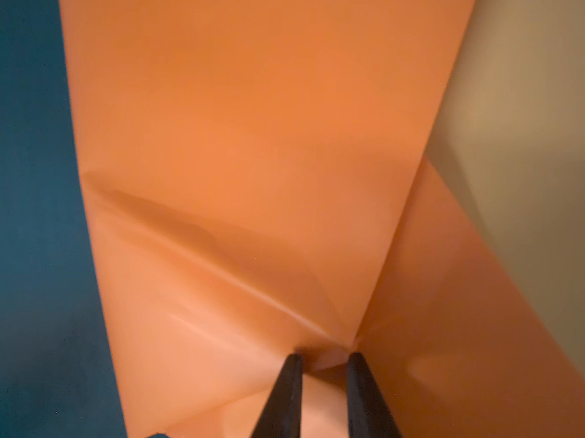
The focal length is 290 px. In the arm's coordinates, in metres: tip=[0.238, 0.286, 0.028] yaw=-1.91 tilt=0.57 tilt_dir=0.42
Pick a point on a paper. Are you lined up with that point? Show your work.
Paper: pixel (254, 133)
Where the gripper would land: (324, 359)
Gap right in the image ≈ -0.015 m
Gap up in the image ≈ 0.071 m
Image right, in the arm's axes = (cos(yaw), sin(yaw)) = (cos(-1.91), sin(-1.91)) = (-0.333, -0.943)
Image up, in the arm's axes = (-sin(yaw), cos(yaw)) = (0.943, -0.333)
Move = gap right * image right + gap up * image up = -0.015 * (-0.333, -0.943) + 0.071 * (0.943, -0.333) = (0.072, -0.009) m
New position = tip + move = (0.238, 0.286) + (0.072, -0.009) = (0.310, 0.277) m
Length of the move = sqrt(0.072^2 + (-0.009)^2) = 0.073 m
Lined up (within 0.02 m)? 0.073 >= 0.02, so no
